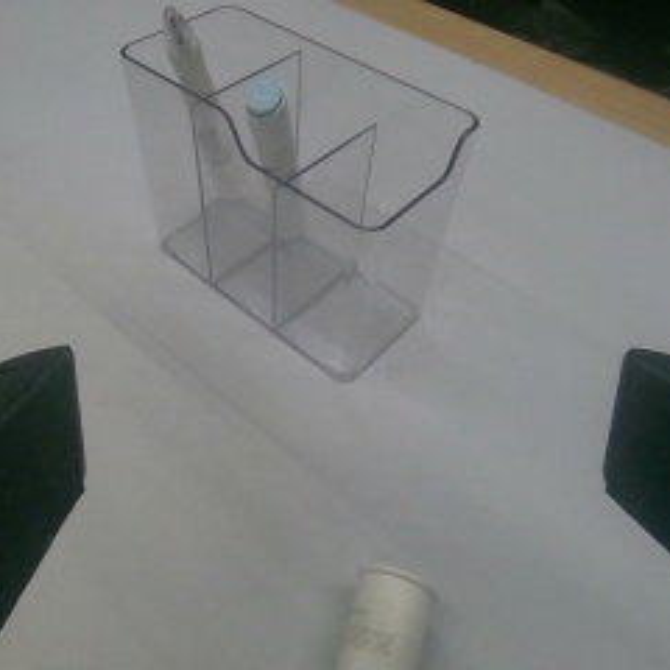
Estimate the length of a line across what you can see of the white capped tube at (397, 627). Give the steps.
Real size: about 2.4 cm
Edge pixels: (346, 613), (427, 635)
Size in pixels = sqrt((427 - 346)^2 + (635 - 613)^2) = 84 px
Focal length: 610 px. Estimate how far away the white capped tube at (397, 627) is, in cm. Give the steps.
Depth = focal length * real size / size in pixels = 610 * 2.4 / 84 = 17.4 cm
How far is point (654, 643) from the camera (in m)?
0.198
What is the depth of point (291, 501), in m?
0.227
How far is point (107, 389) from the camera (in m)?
0.257
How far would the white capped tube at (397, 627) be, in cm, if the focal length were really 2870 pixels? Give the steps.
Depth = focal length * real size / size in pixels = 2870 * 2.4 / 84 = 82.0 cm
